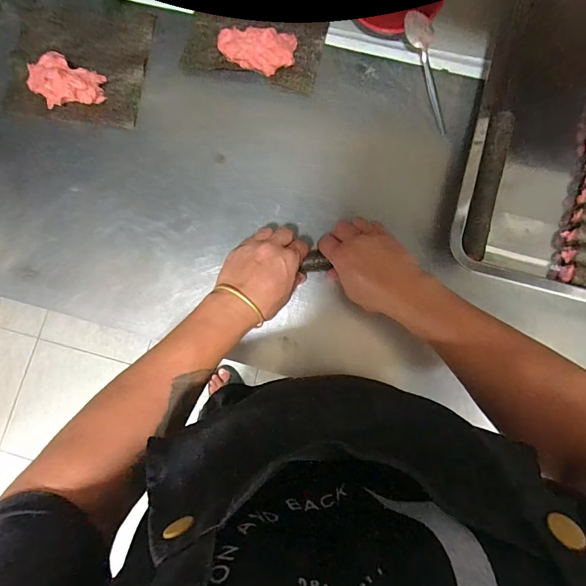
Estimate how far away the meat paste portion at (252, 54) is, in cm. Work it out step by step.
Endpoints: (217, 37), (294, 61)
Actual span ~ 11.6 cm
Span in pixels = sqrt((294 - 217)**2 + (61 - 37)**2) = 81 px
Focal length ~ 370 px
Distance from the camera = focal length * actual span / span in pixels = 370 * 11.6 / 81 = 53.0 cm
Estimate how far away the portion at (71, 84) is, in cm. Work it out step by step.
Endpoints: (26, 81), (106, 81)
Actual span ~ 11.6 cm
Span in pixels = 106 - 26 = 80 px
Distance from the camera = focal length * actual span / span in pixels = 370 * 11.6 / 80 = 53.6 cm
